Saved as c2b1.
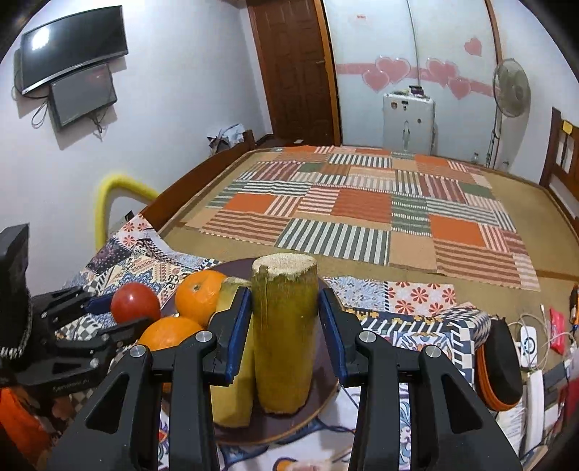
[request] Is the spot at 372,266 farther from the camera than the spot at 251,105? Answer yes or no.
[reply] No
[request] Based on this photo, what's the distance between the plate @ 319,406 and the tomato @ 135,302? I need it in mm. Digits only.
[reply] 165
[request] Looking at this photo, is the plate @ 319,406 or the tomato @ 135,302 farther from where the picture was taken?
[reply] tomato
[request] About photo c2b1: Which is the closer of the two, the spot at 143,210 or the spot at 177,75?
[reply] spot at 143,210
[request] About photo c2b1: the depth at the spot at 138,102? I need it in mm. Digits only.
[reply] 1033
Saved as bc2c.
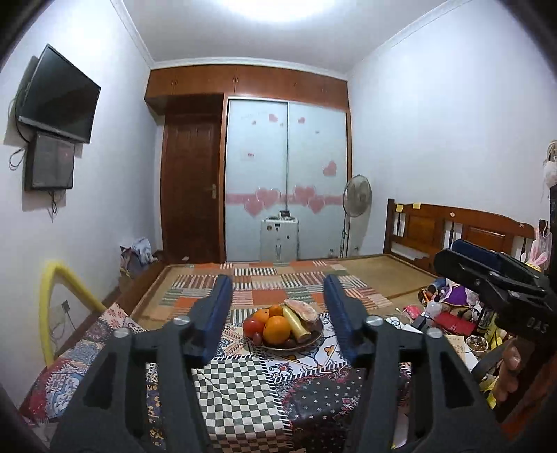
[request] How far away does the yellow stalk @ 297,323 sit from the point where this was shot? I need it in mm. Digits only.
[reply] 453
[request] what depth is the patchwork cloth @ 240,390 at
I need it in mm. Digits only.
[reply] 296
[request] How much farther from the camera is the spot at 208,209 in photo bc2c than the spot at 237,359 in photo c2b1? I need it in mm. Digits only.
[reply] 2768
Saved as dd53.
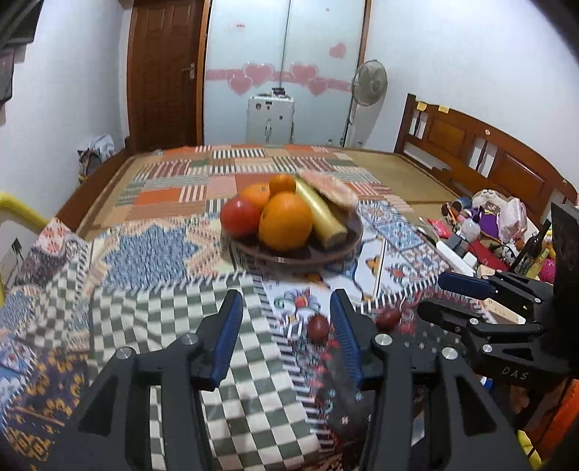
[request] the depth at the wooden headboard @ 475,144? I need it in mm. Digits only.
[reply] 992
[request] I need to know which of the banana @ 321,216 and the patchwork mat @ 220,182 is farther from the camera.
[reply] patchwork mat
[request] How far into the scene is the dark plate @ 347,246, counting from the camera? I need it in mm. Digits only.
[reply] 279
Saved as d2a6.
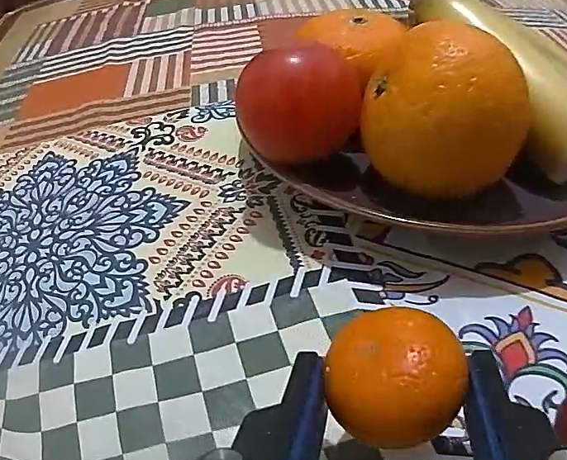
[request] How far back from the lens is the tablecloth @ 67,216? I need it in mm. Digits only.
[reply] 227
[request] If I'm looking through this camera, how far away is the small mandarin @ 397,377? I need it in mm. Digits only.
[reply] 101
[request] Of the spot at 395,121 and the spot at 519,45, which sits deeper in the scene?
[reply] spot at 519,45
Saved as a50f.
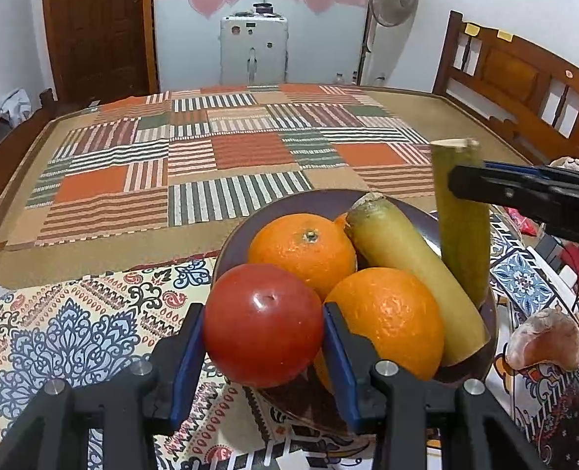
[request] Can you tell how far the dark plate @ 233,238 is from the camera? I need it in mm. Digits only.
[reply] 206
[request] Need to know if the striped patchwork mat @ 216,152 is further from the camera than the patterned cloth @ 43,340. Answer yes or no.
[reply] Yes
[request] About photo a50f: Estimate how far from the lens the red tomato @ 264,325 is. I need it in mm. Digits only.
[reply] 93
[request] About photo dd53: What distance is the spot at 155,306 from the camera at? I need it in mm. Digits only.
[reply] 206
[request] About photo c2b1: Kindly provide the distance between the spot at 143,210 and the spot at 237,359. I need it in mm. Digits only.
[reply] 791
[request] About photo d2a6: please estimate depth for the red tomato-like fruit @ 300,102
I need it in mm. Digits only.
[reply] 175
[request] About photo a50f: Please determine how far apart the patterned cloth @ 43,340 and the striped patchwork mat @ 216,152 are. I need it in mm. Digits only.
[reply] 613
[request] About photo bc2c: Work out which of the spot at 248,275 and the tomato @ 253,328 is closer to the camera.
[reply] tomato @ 253,328
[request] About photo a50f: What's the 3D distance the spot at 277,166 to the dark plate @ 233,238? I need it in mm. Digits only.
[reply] 499
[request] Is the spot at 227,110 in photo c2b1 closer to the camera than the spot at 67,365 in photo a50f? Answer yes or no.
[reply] No
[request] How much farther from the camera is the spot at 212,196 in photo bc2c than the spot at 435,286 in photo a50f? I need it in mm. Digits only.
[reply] 2683
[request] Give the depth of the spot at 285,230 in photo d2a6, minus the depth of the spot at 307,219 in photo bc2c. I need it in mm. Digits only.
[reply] -2315
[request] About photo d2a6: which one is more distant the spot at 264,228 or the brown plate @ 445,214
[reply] spot at 264,228
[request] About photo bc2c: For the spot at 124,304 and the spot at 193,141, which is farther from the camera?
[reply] spot at 193,141
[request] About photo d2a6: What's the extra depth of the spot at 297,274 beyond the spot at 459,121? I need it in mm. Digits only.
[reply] 36
